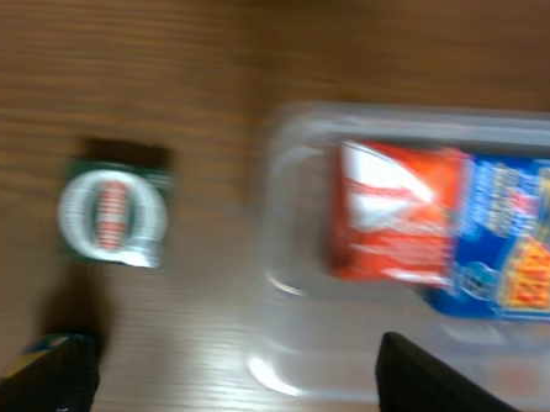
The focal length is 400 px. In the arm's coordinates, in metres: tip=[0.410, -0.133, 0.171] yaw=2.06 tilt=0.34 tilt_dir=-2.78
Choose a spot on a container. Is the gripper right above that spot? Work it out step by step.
Container: pixel (545, 365)
Going straight down, the gripper lands at: (213, 231)
Offset right in the picture ≈ 0.247 m
Offset up in the picture ≈ -0.101 m
Picture right, in the arm's axes = (cos(yaw), sin(yaw)) = (cos(2.06), sin(2.06)) = (-0.470, 0.883)
Picture up, in the arm's axes = (-sin(yaw), cos(yaw)) = (-0.883, -0.470)
Move = offset right × picture right + offset up × picture up = 0.247 × (-0.470, 0.883) + (-0.101) × (-0.883, -0.470) = (-0.027, 0.266) m
Target = tip + move = (0.410, -0.133) + (-0.027, 0.266) = (0.383, 0.133) m
Length of the move = √((-0.027)² + 0.266²) = 0.267 m
Lined up (within 0.02 m)? 0.267 ≥ 0.02, so no
